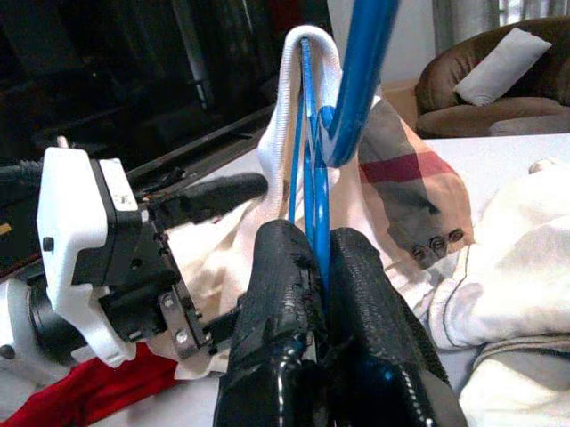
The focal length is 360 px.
The distance between the camera and point <419, 227> comes out to 25.8 centimetres.
The distance between the camera and point <134, 407> comes out to 30.5 centimetres.
The distance between the camera and the checked garment at pixel <410, 178> comes out to 24.5 centimetres.
The distance between the camera and point <512, 357> comes out to 21.7 centimetres.
